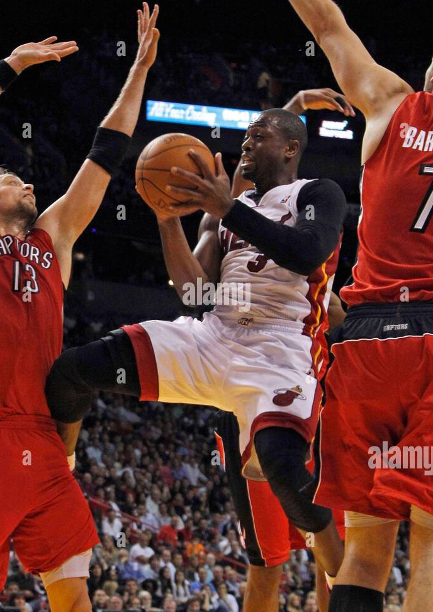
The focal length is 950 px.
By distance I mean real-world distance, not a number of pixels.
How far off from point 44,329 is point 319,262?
1409mm

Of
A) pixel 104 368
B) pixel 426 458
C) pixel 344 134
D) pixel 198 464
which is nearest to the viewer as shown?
pixel 426 458

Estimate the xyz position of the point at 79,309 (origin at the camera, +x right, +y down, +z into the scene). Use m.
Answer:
(-3.19, 0.08, 22.22)

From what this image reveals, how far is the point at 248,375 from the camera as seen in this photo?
14.2 feet

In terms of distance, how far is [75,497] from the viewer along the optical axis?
14.1 feet

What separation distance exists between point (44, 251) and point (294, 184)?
1.29 m

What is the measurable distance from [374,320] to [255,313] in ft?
3.95

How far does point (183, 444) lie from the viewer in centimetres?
1881

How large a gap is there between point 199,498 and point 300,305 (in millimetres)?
12236

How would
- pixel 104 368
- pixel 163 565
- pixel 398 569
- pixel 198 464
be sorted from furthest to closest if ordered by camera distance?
pixel 198 464
pixel 398 569
pixel 163 565
pixel 104 368

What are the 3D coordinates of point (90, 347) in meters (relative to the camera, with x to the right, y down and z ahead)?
(-0.57, 0.19, 4.33)

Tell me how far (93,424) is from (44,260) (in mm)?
13400

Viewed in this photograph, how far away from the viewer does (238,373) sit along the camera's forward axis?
14.3 ft

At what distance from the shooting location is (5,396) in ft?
14.2

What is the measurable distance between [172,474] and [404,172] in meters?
14.1

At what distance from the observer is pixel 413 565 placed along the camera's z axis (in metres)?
3.20

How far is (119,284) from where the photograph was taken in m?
23.5

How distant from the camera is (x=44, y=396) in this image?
4.42 metres

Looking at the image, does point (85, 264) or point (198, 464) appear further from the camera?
point (85, 264)

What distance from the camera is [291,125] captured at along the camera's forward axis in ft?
16.0

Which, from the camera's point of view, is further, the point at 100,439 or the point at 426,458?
the point at 100,439

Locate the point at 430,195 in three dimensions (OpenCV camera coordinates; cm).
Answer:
(77, -40, 345)

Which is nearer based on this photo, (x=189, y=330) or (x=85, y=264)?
(x=189, y=330)
